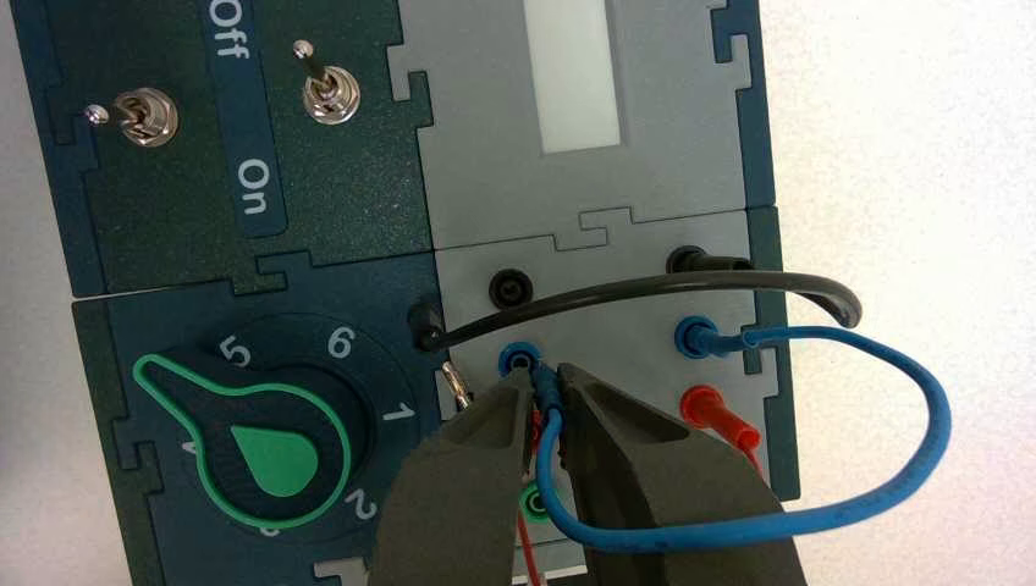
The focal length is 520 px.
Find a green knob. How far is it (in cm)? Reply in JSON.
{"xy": [276, 457], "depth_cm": 14.0}
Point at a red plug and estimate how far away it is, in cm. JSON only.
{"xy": [715, 413], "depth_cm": 15.4}
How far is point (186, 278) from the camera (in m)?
0.15
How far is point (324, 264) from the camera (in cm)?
15.7
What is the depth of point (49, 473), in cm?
24.6
